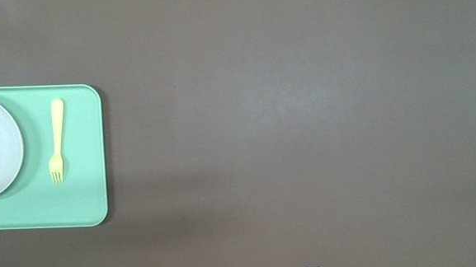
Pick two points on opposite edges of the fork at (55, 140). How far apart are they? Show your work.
Real size ~ 15.7 cm
Edge pixels: (55, 182), (56, 98)
Apparent size = sqrt((56 - 55)**2 + (182 - 98)**2) = 84 px
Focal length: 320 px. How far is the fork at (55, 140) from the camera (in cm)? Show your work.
Depth = focal length * real size / apparent size = 320 * 15.7 / 84 = 59.8 cm
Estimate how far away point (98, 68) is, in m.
0.588
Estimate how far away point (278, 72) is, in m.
0.593
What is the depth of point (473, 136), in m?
0.605
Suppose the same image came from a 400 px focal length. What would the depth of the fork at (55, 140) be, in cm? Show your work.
Depth = focal length * real size / apparent size = 400 * 15.7 / 84 = 74.8 cm
